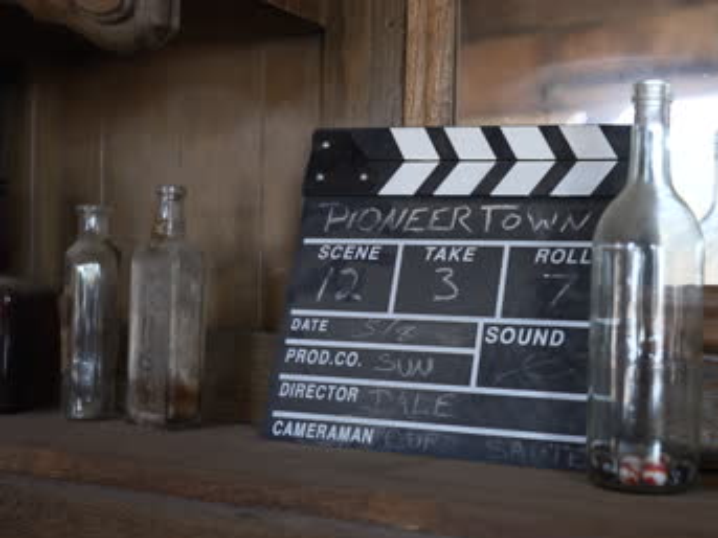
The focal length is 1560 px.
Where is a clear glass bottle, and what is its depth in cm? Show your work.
Position in the image: (647, 319)
Edge pixels: (643, 490), (652, 80)
Size in pixels = sqrt((652 - 643)^2 + (490 - 80)^2) = 410 px
True size: about 29.5 cm
Depth = focal length * true size / size in pixels = 1560 * 29.5 / 410 = 112.2 cm
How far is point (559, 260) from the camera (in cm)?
122.1
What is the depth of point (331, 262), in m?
1.30
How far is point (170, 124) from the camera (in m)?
1.52
